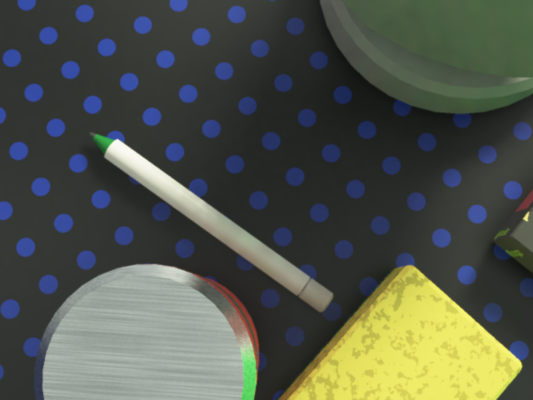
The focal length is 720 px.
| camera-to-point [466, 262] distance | 14 inches |
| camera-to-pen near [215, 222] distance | 13 inches |
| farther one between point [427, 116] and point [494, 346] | point [427, 116] |
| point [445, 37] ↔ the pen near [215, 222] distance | 5 inches |
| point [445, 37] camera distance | 12 inches |
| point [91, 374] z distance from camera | 9 inches |
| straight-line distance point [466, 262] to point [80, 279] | 7 inches |
